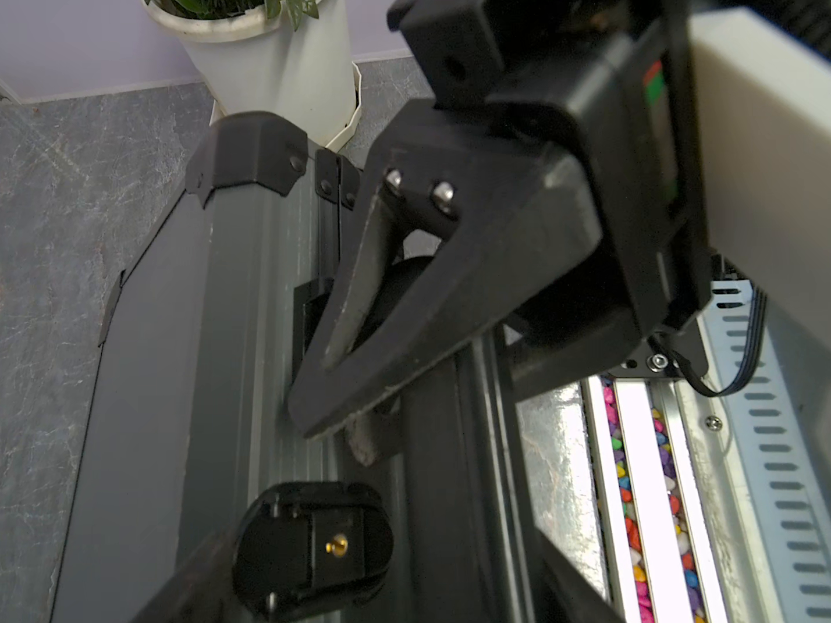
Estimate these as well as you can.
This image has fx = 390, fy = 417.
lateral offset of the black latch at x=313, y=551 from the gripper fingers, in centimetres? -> left by 1.3
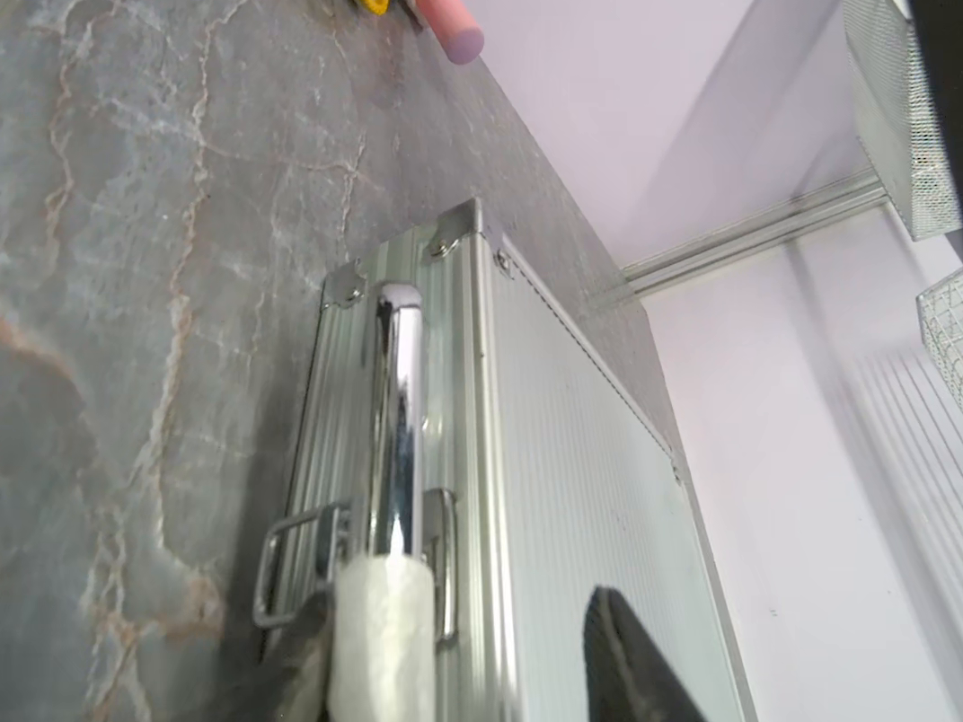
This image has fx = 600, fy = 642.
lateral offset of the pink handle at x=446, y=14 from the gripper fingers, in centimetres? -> left by 1.1
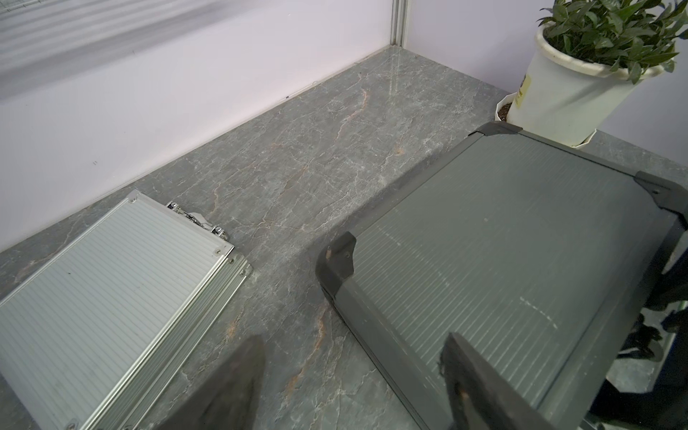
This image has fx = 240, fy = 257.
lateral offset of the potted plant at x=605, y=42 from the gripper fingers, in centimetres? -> right by 31.4
